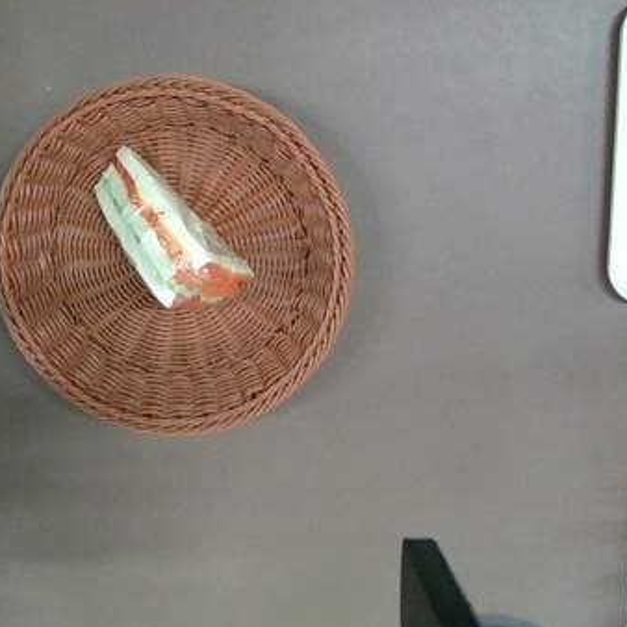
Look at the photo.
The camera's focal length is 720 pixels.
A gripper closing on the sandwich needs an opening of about 6.0 cm.
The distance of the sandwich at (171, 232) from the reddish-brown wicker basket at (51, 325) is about 15.5 cm.
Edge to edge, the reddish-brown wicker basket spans 29.3 cm.
